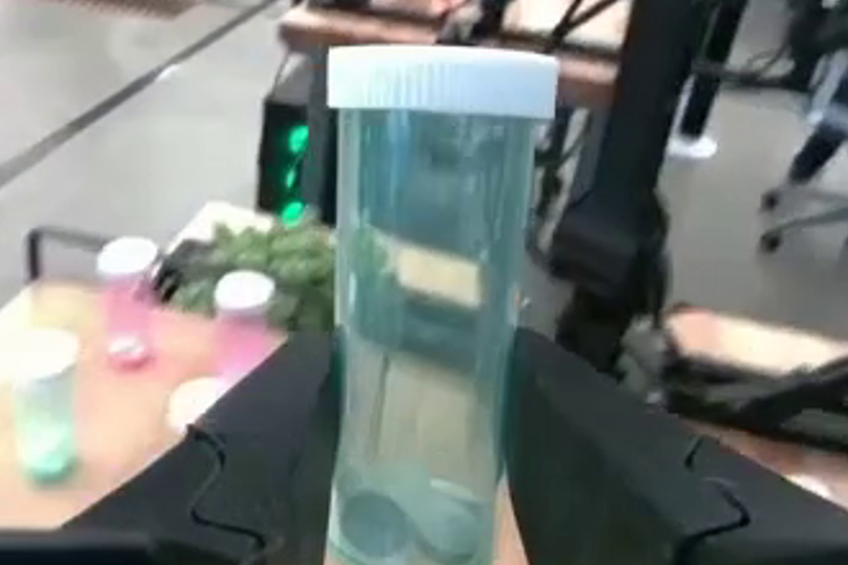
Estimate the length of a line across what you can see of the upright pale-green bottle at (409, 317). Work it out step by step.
Actual span ≈ 2.2 cm
Edge pixels: (335, 317), (517, 317)
Span in pixels = 517 − 335 = 182 px
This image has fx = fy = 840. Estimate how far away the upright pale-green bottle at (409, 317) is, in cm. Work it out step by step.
Distance from the camera = focal length × actual span / span in pixels = 840 × 2.2 / 182 = 10.2 cm
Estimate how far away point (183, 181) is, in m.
2.793
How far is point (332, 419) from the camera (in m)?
0.093
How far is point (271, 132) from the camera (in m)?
2.193
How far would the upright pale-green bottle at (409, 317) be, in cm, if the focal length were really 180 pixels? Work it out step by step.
Distance from the camera = focal length × actual span / span in pixels = 180 × 2.2 / 182 = 2.2 cm
